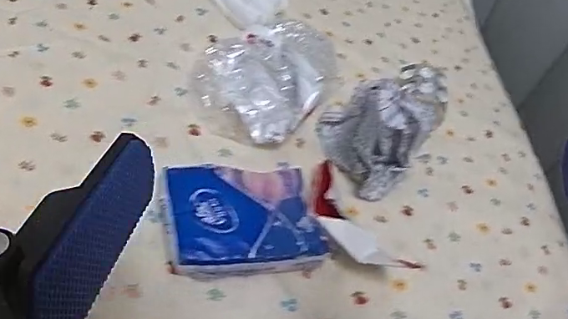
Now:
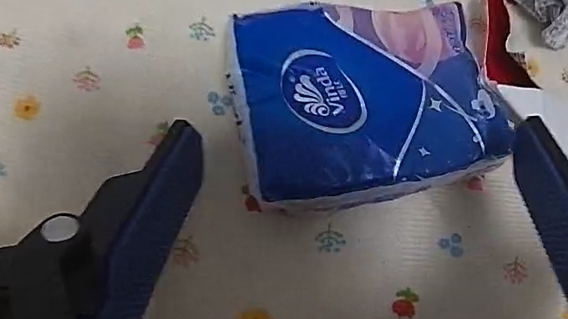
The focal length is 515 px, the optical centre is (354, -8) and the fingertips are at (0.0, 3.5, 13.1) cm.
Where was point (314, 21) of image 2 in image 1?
[209, 174]
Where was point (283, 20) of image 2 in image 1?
[192, 172]
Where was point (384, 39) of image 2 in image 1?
[249, 187]
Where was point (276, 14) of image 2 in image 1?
[188, 169]
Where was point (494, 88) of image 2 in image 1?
[315, 217]
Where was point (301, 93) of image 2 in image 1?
[201, 211]
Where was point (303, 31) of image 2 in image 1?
[203, 179]
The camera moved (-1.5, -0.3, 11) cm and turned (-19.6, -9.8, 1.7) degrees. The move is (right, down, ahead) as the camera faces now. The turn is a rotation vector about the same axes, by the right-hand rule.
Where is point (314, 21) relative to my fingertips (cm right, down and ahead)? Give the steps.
Match in image 1: (209, 174)
Lens distortion: too large to triangulate
Depth ≈ 13.9 cm
Right of the camera = (x - centre x) * depth / focal length = (314 - 354) * 13.9 / 515 = -1.1 cm
Down from the camera = (y - centre y) * depth / focal length = (21 - (-8)) * 13.9 / 515 = 0.8 cm
Offset = (right, down, depth) - fingertips = (-1.1, 0.8, 13.9) - (0.0, 3.5, 13.1) = (-1.1, -2.7, 0.8) cm
If I closed now, would that point be between the fingertips? no
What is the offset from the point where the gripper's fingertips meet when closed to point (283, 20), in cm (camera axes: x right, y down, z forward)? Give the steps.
Match in image 1: (192, 172)
Lens distortion: too large to triangulate
Depth ≈ 13.8 cm
Right of the camera = (x - centre x) * depth / focal length = (283 - 354) * 13.8 / 515 = -1.9 cm
Down from the camera = (y - centre y) * depth / focal length = (20 - (-8)) * 13.8 / 515 = 0.8 cm
Offset = (right, down, depth) - fingertips = (-1.9, 0.8, 13.8) - (0.0, 3.5, 13.1) = (-1.9, -2.7, 0.7) cm
If I closed now, would that point be between the fingertips? no
